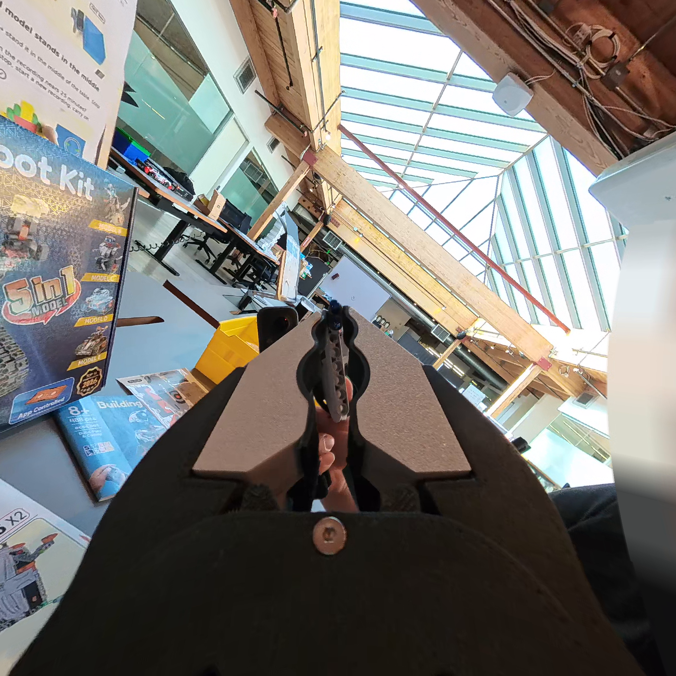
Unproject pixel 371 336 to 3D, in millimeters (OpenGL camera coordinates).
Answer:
(13, 1, -111)

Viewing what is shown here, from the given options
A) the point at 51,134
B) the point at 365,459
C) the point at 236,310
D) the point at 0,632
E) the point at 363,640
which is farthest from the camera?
the point at 236,310

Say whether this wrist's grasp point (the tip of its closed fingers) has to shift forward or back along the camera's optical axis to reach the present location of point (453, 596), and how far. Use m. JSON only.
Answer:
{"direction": "back", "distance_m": 0.110}

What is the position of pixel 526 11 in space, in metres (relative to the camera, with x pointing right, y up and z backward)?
(1.206, 2.088, -1.814)

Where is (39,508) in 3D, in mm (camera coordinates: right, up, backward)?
(-229, -131, -218)

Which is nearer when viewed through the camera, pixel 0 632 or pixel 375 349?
pixel 375 349

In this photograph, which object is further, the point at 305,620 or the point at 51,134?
the point at 51,134

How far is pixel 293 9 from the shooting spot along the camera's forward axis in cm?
330.2

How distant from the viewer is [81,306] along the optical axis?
0.845 feet

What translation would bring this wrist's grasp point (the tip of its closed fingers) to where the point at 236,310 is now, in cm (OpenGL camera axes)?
(-38.1, 9.0, -90.8)

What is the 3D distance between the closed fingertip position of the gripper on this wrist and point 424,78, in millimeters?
6550

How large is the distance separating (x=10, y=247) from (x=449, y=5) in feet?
9.37

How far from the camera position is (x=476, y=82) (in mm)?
4463

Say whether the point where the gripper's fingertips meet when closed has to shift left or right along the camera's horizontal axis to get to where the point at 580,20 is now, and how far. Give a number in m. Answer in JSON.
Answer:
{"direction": "right", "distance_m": 1.554}

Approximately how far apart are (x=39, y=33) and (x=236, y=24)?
621.3 centimetres

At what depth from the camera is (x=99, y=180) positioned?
24.2cm

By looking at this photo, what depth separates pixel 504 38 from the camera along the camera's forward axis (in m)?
1.85

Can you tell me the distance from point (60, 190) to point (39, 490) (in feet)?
0.77

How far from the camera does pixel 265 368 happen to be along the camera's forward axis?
0.313ft

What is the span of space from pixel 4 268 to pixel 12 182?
2.21 inches

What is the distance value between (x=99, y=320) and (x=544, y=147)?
6423mm

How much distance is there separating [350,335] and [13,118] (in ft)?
1.14

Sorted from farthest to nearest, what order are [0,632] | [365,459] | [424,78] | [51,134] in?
[424,78] > [51,134] > [0,632] > [365,459]

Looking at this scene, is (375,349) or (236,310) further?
(236,310)

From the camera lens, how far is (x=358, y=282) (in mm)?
4083

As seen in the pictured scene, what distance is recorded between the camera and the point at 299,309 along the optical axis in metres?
1.41

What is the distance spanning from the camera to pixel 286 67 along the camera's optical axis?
4.90 meters
